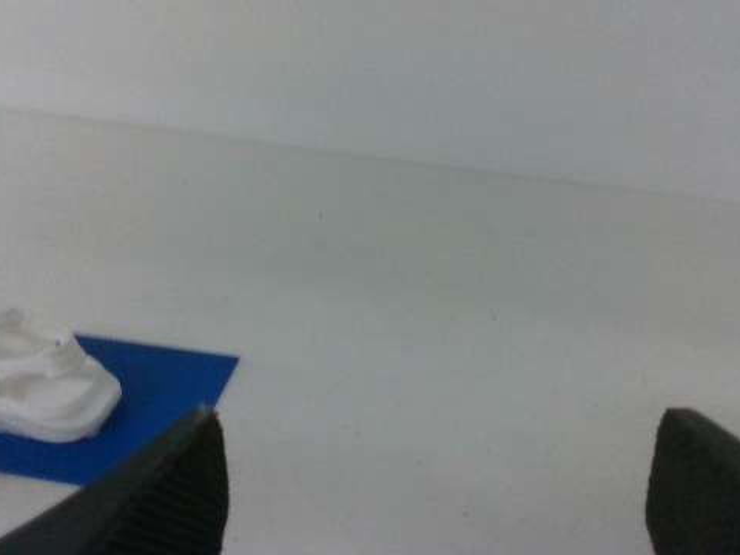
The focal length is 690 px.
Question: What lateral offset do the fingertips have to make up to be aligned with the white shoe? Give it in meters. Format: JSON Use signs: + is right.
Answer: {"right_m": -0.195}

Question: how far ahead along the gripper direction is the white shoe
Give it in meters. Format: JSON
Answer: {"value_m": 0.193}

